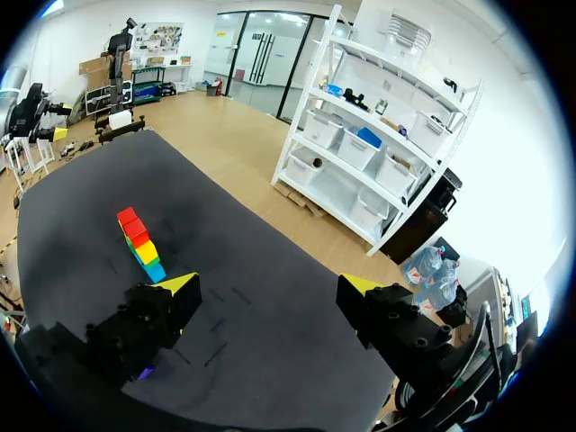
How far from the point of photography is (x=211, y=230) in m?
0.409

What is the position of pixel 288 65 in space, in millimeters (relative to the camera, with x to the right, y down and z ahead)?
(229, -2523, 2625)

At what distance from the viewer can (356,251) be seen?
1.511m

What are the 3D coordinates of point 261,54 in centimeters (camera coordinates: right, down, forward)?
(-26.2, -293.3, 271.0)

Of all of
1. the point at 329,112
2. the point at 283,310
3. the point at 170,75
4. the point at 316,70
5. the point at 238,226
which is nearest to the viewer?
the point at 283,310

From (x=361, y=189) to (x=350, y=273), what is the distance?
70.0 centimetres

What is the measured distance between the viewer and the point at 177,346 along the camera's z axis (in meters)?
0.221

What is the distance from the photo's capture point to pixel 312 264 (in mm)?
424

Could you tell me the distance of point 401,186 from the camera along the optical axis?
3.768 ft

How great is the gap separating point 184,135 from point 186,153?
17.42 inches

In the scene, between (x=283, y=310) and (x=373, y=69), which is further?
(x=373, y=69)

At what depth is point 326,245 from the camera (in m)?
1.475

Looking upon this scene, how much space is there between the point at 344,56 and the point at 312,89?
59.3 cm

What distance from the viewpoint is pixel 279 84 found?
9.646 feet

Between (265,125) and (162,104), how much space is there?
197.5cm

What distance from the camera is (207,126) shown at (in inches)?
93.26

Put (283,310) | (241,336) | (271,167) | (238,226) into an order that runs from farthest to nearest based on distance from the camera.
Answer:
(271,167) → (238,226) → (283,310) → (241,336)

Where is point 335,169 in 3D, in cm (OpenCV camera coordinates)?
(62.1, -41.4, 188.2)

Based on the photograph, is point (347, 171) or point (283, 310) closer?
point (283, 310)

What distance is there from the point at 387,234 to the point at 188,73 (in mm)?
4623

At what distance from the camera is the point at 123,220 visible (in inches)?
8.92

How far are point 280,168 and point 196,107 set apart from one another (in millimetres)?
2289
